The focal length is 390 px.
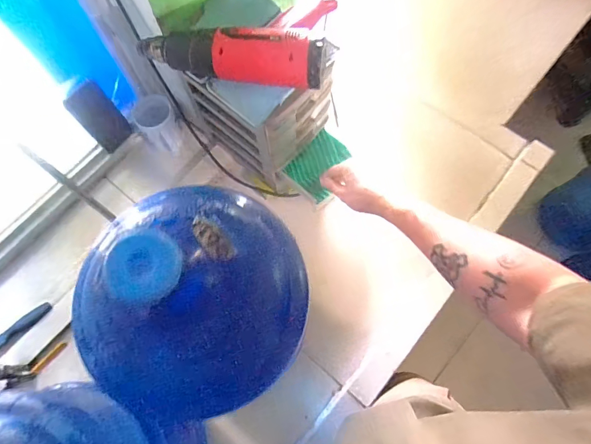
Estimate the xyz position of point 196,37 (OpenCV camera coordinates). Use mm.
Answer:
(-135, -250, 534)

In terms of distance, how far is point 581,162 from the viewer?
156.0 cm

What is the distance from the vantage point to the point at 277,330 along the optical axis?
41.8 centimetres

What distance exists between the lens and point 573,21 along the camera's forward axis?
0.942m

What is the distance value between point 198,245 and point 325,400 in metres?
0.458

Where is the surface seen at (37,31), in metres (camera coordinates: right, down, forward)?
(-0.425, -0.312, 0.649)

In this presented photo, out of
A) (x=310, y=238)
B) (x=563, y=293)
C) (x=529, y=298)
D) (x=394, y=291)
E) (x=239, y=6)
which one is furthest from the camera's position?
(x=310, y=238)

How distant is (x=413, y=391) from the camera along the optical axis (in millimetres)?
628

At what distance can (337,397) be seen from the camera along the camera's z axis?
692mm

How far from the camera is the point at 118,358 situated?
1.283 feet

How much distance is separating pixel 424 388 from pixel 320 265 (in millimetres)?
315

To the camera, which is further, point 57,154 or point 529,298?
point 57,154

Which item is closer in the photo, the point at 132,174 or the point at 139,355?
the point at 139,355

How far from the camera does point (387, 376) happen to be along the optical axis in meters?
0.694

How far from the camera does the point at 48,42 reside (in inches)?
26.27

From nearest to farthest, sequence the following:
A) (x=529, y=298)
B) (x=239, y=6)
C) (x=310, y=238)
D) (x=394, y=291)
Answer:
(x=529, y=298) < (x=239, y=6) < (x=394, y=291) < (x=310, y=238)

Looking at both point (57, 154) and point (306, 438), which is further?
point (57, 154)

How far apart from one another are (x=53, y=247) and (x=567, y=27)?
1.272 metres

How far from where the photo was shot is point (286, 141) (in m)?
0.668

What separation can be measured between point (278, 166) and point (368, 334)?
36.3cm

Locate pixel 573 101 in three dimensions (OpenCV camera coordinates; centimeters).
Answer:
(103.6, -44.6, 145.9)

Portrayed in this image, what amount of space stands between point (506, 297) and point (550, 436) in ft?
0.510

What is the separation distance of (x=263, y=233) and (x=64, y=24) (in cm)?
54.4
